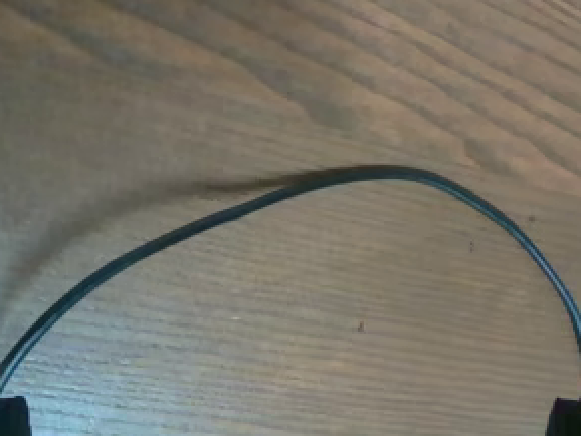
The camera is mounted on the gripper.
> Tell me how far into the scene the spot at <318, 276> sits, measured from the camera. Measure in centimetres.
27.1cm
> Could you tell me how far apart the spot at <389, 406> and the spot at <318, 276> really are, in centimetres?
6.9cm
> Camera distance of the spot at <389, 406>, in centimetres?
29.0cm
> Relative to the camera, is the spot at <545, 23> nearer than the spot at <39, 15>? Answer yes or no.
no
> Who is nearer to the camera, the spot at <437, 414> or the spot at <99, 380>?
the spot at <99, 380>
